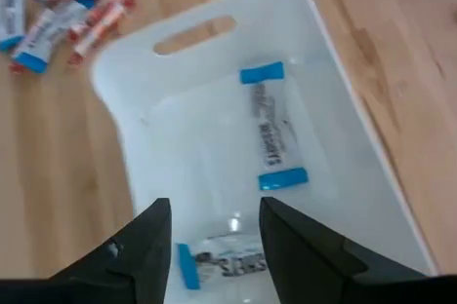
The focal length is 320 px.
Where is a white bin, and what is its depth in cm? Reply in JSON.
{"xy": [128, 115], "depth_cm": 23.2}
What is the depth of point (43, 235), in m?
0.273
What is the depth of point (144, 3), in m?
0.302
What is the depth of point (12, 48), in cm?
33.0
